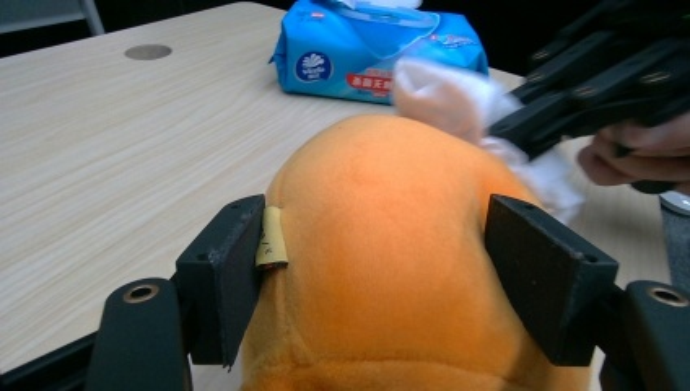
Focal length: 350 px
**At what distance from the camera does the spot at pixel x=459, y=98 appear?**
Depth: 0.133 m.

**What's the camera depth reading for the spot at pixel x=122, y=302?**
0.061 m, roughly.

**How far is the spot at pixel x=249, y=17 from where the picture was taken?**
Maybe 0.529 m.

